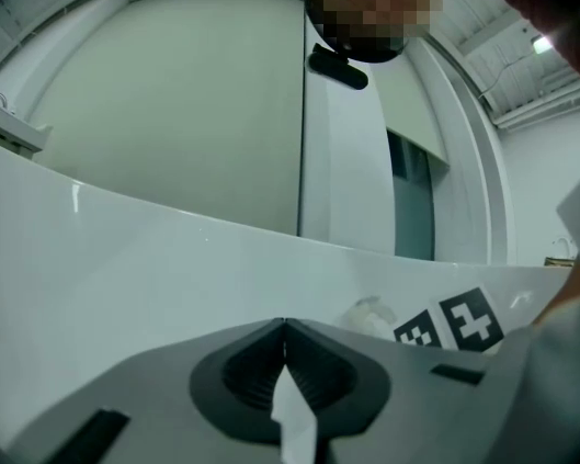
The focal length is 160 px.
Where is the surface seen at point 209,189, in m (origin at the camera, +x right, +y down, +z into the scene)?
(-0.229, -0.124, 0.441)

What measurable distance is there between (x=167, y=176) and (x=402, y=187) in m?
1.300

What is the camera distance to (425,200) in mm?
996

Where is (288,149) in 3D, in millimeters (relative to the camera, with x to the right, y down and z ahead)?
(-3, -268, 508)

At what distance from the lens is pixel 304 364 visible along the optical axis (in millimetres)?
85

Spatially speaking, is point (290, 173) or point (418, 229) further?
point (418, 229)

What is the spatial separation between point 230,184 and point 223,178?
0.032 meters

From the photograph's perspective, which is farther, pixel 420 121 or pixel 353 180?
pixel 420 121

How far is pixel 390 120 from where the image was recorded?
754mm

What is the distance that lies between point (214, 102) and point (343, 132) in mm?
466

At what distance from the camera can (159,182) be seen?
0.415 m

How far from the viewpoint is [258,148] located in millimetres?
487

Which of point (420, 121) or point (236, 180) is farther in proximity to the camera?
point (420, 121)

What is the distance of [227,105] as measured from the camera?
48.6 centimetres

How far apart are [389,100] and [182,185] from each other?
117.0 cm

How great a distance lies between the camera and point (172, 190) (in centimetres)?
42.1

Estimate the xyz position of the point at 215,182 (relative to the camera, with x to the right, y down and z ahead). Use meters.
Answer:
(-0.215, -0.145, 0.447)

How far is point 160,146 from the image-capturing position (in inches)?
16.71

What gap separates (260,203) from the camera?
465 mm

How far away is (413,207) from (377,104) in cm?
85.6

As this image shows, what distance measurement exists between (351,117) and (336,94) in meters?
0.088
